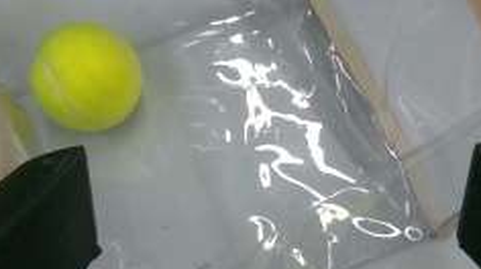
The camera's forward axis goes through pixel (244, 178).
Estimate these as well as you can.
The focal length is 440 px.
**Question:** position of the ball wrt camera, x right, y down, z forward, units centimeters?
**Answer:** (-9.1, -5.9, 25.3)

